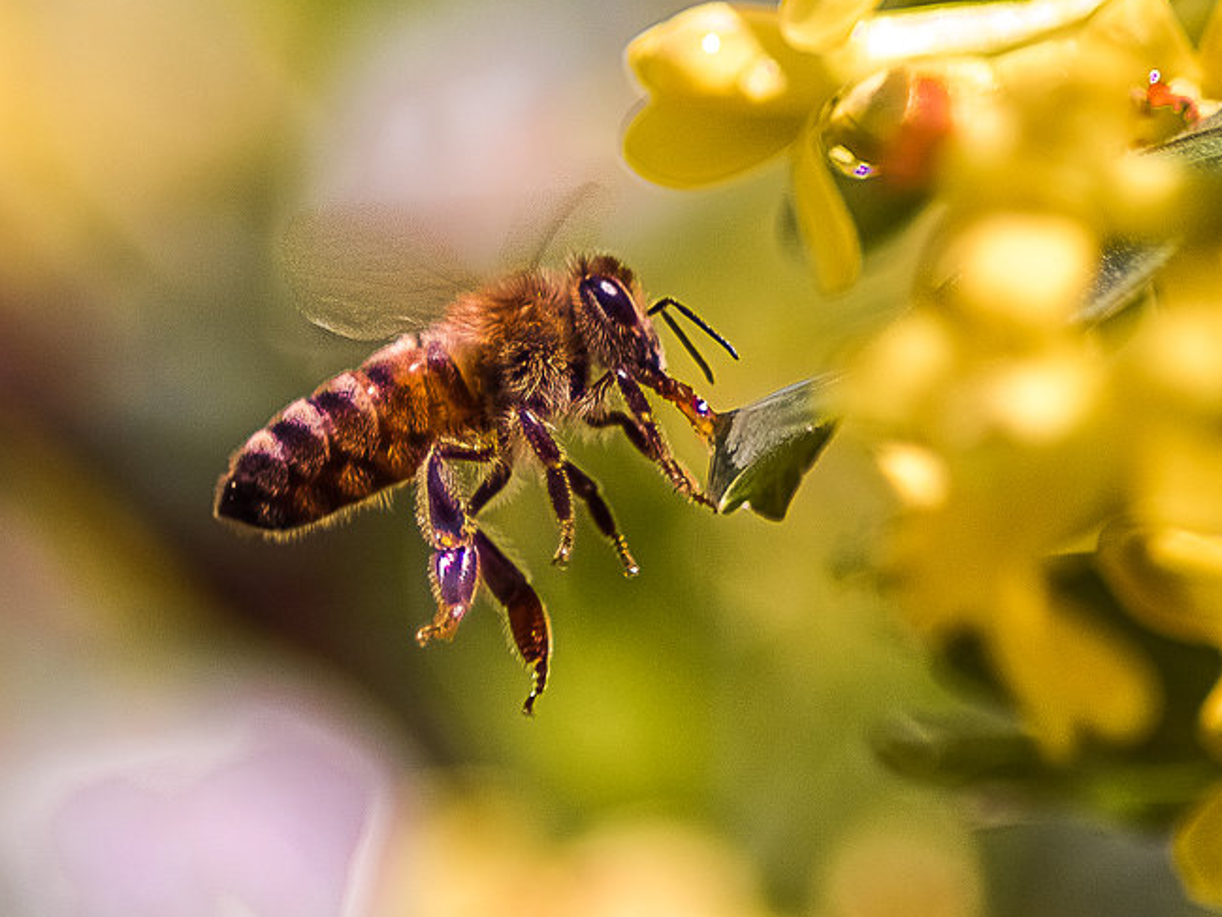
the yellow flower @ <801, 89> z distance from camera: 7.5 cm.
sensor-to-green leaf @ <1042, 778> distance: 8.4 cm.
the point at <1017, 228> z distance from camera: 6.5 cm.
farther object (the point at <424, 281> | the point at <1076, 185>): The point at <424, 281>.
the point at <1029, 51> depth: 7.4 cm.
